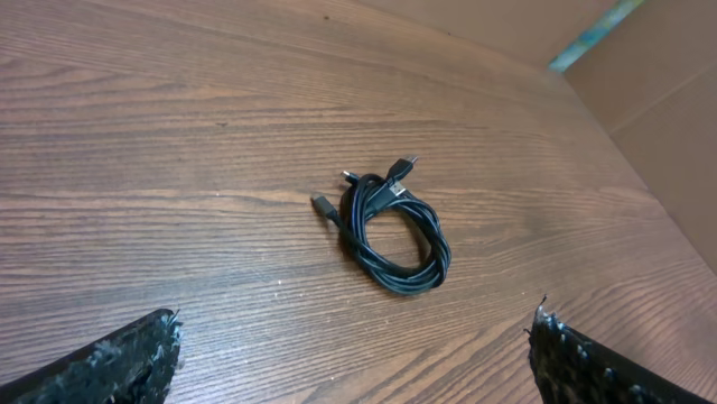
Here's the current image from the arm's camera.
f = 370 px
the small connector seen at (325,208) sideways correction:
left 3 centimeters
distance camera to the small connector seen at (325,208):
34 centimeters
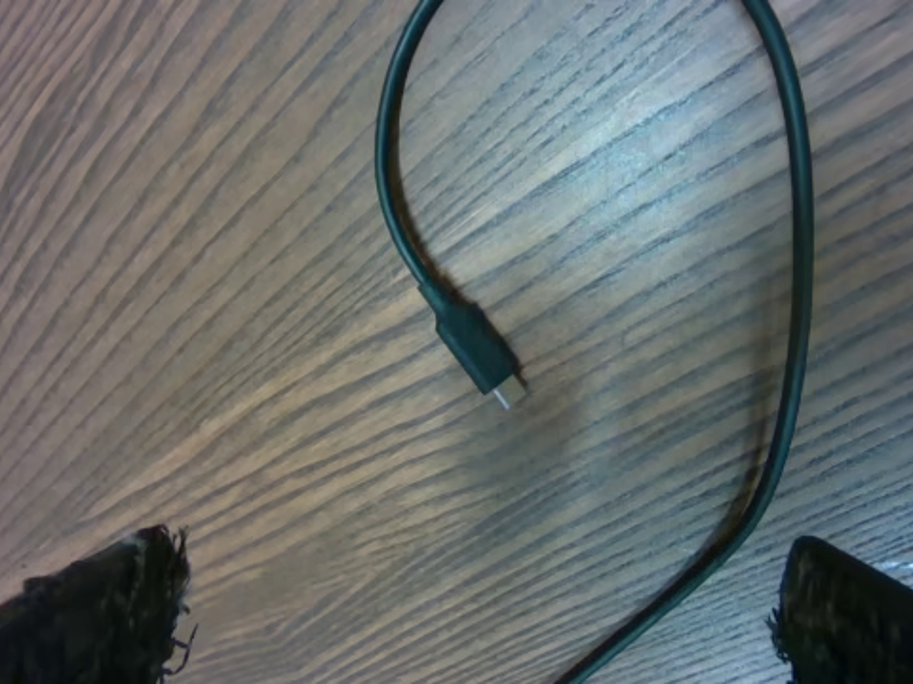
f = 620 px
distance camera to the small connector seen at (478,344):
17 centimeters
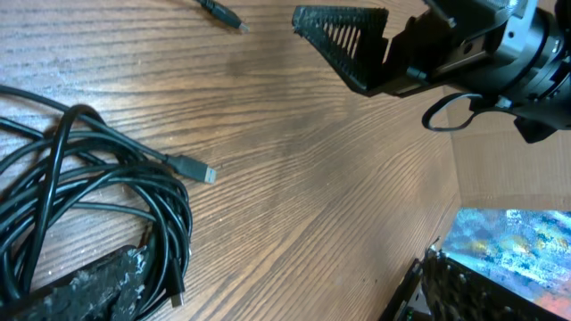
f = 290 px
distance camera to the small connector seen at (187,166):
21 centimeters
